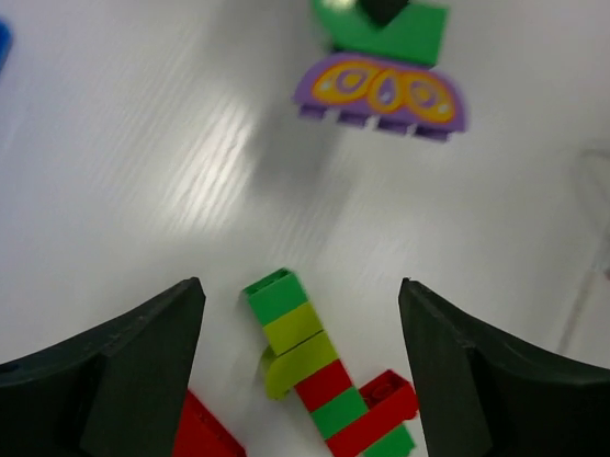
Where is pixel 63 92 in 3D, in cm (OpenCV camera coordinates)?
(-13.8, -7.8, 25.0)

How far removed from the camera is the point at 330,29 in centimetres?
14.1

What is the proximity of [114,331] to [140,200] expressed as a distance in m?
0.172

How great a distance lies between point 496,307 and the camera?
0.311 m

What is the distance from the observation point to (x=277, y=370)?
0.797ft

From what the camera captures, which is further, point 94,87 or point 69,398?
point 94,87

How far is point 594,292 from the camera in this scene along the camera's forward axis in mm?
330

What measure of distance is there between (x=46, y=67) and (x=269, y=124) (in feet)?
0.425

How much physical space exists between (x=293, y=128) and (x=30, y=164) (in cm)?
15.4

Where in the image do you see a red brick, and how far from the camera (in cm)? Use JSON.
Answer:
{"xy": [200, 456], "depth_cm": 23.1}

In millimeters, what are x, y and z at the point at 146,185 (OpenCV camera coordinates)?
(-94, -25, 259)

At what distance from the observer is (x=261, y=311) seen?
0.792 feet

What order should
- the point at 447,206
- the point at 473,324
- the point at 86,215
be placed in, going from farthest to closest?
the point at 447,206 → the point at 86,215 → the point at 473,324

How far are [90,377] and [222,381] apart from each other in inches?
7.82

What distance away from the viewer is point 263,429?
0.270m

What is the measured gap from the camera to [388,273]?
0.292 metres

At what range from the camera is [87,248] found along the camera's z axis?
25.0 cm

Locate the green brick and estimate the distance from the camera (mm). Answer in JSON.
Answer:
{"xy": [387, 31], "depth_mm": 142}

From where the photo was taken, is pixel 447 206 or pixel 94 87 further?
pixel 447 206
